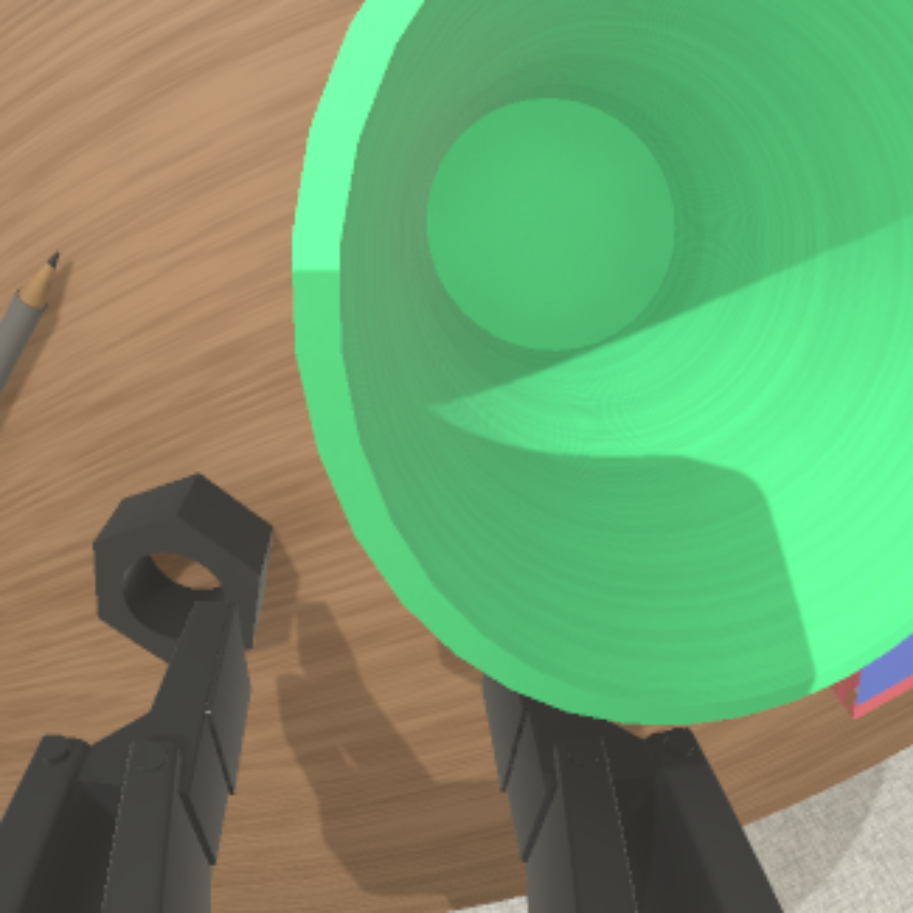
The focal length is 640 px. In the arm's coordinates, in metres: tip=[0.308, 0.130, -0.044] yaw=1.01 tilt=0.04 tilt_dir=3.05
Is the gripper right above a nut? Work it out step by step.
Nut: at (186, 529)
Going straight down, the gripper lands at: (367, 532)
Gap right in the picture ≈ -0.038 m
Gap up in the picture ≈ 0.013 m
Picture right, in the arm's axes = (cos(yaw), sin(yaw)) = (cos(1.01), sin(1.01)) = (0.532, 0.847)
Picture up, in the arm's axes = (-sin(yaw), cos(yaw)) = (-0.847, 0.532)
Move = gap right · picture right + gap up · picture up = -0.038 · (0.532, 0.847) + 0.013 · (-0.847, 0.532) = (-0.031, -0.025) m
New position = tip + move = (0.308, 0.130) + (-0.031, -0.025) = (0.277, 0.105) m
Length of the move = √((-0.031)² + (-0.025)²) = 0.040 m
Lined up (within 0.02 m)? 0.040 ≥ 0.02, so no
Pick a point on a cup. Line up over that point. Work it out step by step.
Cup: at (686, 310)
Going straight down, the gripper lands at: (367, 532)
Gap right in the picture ≈ 0.062 m
Gap up in the picture ≈ 0.060 m
Picture right, in the arm's axes = (cos(yaw), sin(yaw)) = (cos(1.01), sin(1.01)) = (0.532, 0.847)
Picture up, in the arm's axes = (-sin(yaw), cos(yaw)) = (-0.847, 0.532)
Move = gap right · picture right + gap up · picture up = 0.062 · (0.532, 0.847) + 0.060 · (-0.847, 0.532) = (-0.018, 0.084) m
New position = tip + move = (0.308, 0.130) + (-0.018, 0.084) = (0.290, 0.214) m
Length of the move = √((-0.018)² + 0.084²) = 0.086 m
Already lined up (within 0.02 m)? 0.086 ≥ 0.02, so no
